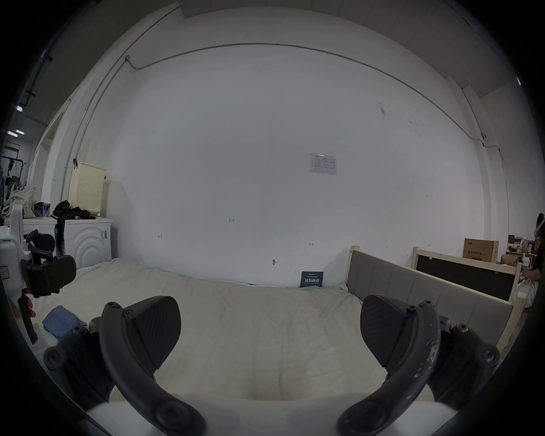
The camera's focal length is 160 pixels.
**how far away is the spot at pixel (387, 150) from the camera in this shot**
Roughly 121.5 centimeters.

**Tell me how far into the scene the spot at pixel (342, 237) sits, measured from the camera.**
Roughly 118.7 centimeters.

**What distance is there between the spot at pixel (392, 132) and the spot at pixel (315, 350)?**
Roughly 194.1 centimeters.

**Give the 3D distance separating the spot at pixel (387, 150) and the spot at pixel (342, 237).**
Roughly 98.1 centimeters.

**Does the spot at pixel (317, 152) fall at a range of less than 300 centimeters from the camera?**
Yes.

